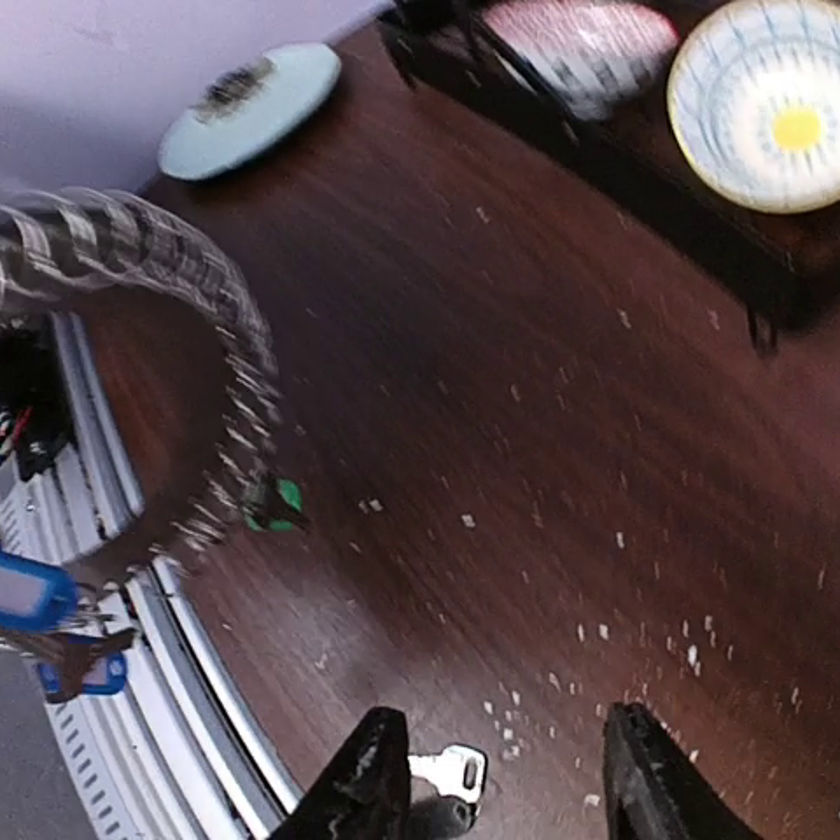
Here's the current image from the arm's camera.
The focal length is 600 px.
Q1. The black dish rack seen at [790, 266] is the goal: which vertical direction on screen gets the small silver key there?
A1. up

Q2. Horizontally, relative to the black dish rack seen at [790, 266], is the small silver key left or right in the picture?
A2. left

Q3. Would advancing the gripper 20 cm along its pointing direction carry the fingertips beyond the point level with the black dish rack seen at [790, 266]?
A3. yes

